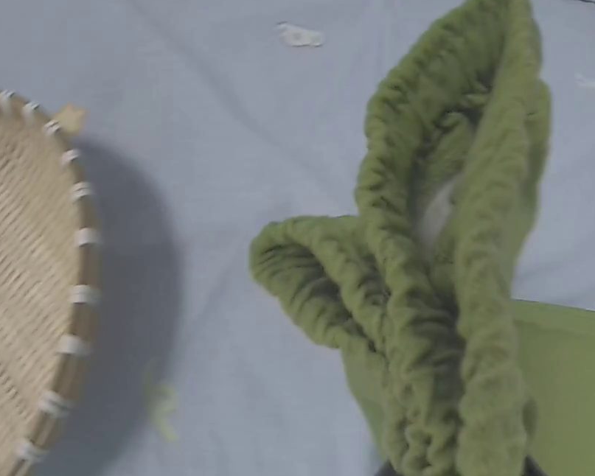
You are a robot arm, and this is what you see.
- Check the photo: how much farther is the surface at (251, 149) than the surface at (268, 454), in inches? Just the number.
= 3.3
- Check whether the surface at (354, 472) lies at a greater depth than the surface at (199, 295).
= no
- Identify the one closer to the camera: the surface at (572, 204) or the surface at (159, 300).
= surface at (159, 300)
- Q: distance between the surface at (251, 149) and the surface at (354, 472), in inches? Just the number.
= 10.0
- Depth estimate for the surface at (161, 401), please. (in inches) Just the number.
= 9.7
